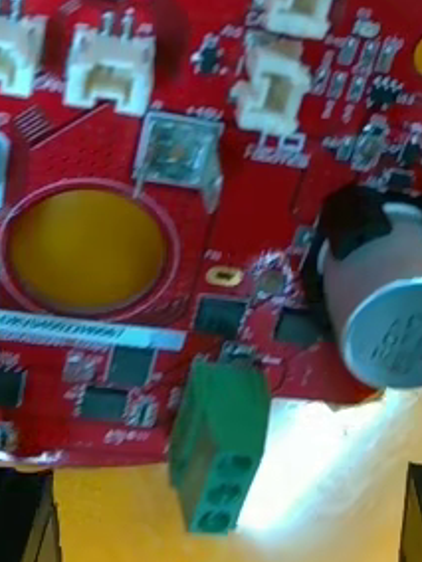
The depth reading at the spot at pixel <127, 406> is 11.2 cm.
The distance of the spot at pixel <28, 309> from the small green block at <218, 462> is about 3.0 cm.
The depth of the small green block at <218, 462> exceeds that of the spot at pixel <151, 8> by 2.3 cm.
